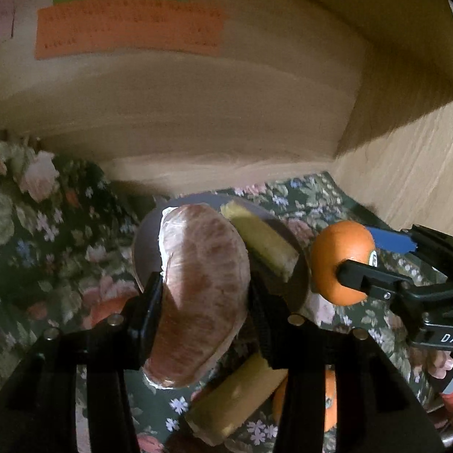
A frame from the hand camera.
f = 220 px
Prompt: narrower than 100 mm, the peeled pink segment?
Response: yes

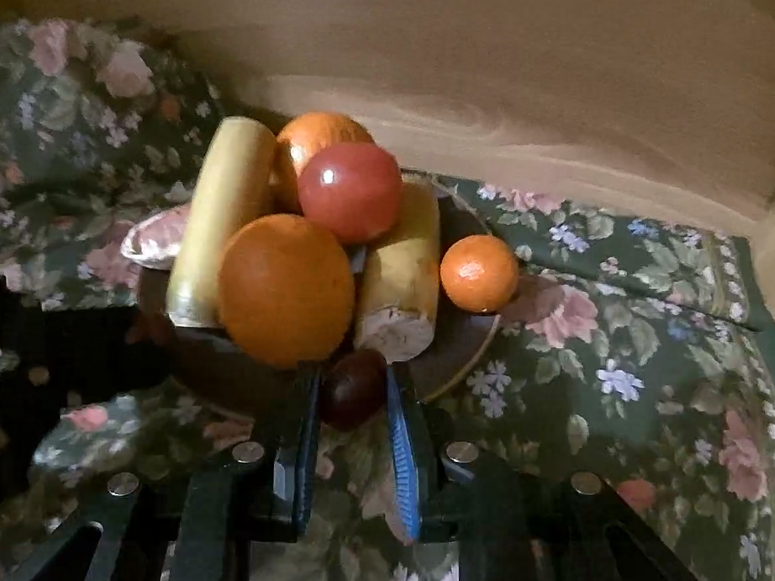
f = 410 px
Prompt: narrower than 25 mm, the large orange at (x=285, y=278)?
Response: no

